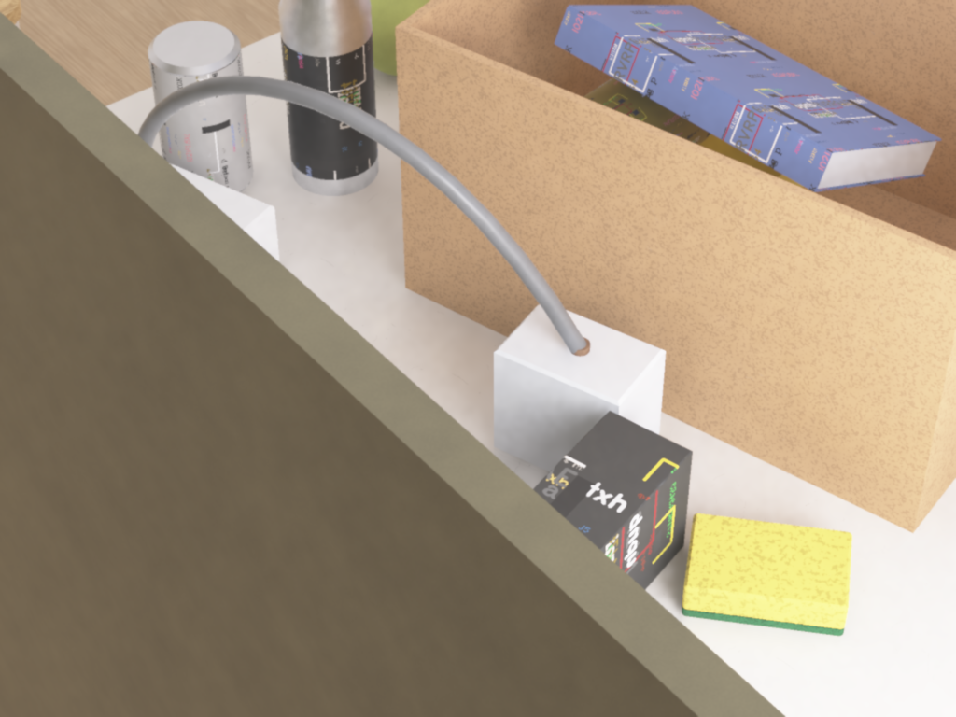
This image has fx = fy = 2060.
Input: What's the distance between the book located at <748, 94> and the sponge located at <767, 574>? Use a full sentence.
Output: In the real scene, the book located at <748, 94> and the sponge located at <767, 574> are separated by 0.3 metres, point to point.
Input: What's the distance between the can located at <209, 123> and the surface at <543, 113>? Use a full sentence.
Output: In the real scene, the can located at <209, 123> and the surface at <543, 113> are separated by 0.3 metres, point to point.
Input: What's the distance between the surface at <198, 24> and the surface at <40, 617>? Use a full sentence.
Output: In the real scene, the surface at <198, 24> and the surface at <40, 617> are separated by 0.5 metres, point to point.
